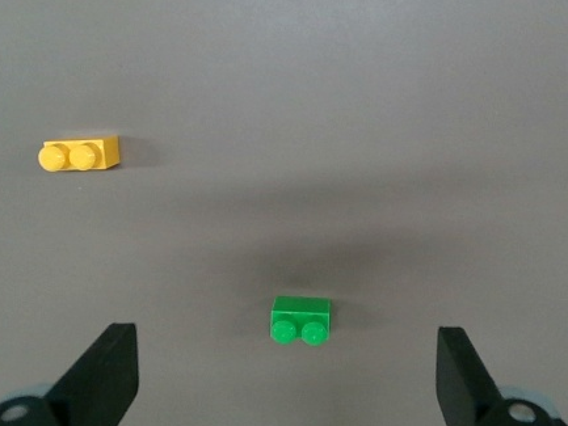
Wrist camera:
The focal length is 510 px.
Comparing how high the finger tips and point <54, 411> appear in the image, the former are higher.
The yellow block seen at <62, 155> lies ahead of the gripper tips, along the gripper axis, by 34.6 centimetres.
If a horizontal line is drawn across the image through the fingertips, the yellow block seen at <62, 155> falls above it.
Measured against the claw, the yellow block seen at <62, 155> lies left.
